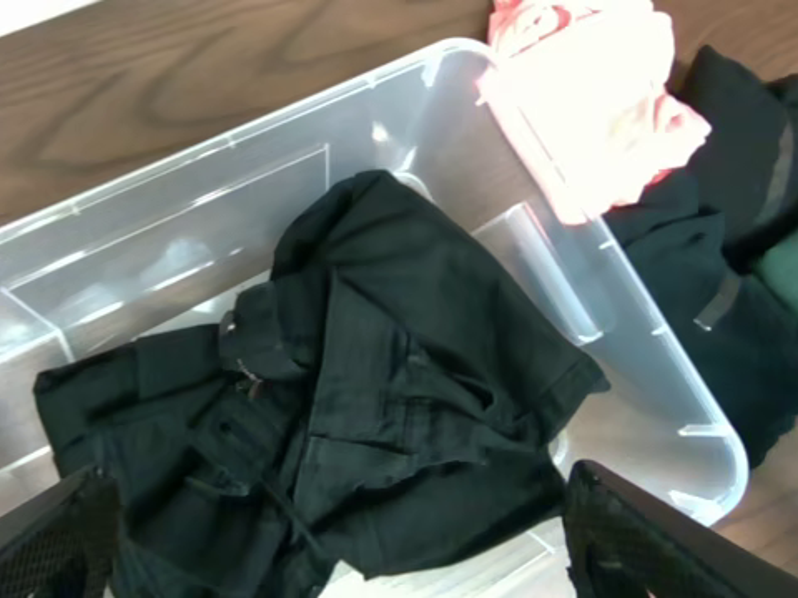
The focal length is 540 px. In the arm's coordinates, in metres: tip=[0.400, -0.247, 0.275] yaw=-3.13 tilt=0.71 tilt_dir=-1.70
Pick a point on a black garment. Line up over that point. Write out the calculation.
Black garment: at (359, 399)
Spot straight below the gripper: (278, 452)
Error right in the picture ≈ 0.043 m
Error up in the picture ≈ 0.028 m
Picture right, in the arm's axes = (cos(yaw), sin(yaw)) = (cos(-3.13), sin(-3.13)) = (-1.000, -0.012)
Picture up, in the arm's axes = (-sin(yaw), cos(yaw)) = (0.012, -1.000)
Move = error right × picture right + error up × picture up = 0.043 × (-1.000, -0.012) + 0.028 × (0.012, -1.000) = (-0.043, -0.029) m
Target = tip + move = (0.400, -0.247) + (-0.043, -0.029) = (0.357, -0.276) m
Distance to move = √((-0.043)² + (-0.029)²) = 0.052 m
Lined up before moving (within 0.02 m)? 0.052 ≥ 0.02, so no
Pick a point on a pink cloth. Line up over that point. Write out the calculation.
Pink cloth: at (592, 83)
Spot straight below the gripper: (278, 452)
Error right in the picture ≈ 0.221 m
Error up in the picture ≈ 0.261 m
Picture right, in the arm's axes = (cos(yaw), sin(yaw)) = (cos(-3.13), sin(-3.13)) = (-1.000, -0.012)
Picture up, in the arm's axes = (-sin(yaw), cos(yaw)) = (0.012, -1.000)
Move = error right × picture right + error up × picture up = 0.221 × (-1.000, -0.012) + 0.261 × (0.012, -1.000) = (-0.218, -0.264) m
Target = tip + move = (0.400, -0.247) + (-0.218, -0.264) = (0.182, -0.511) m
Distance to move = √((-0.218)² + (-0.264)²) = 0.342 m
Lined up before moving (within 0.02 m)? 0.342 ≥ 0.02, so no
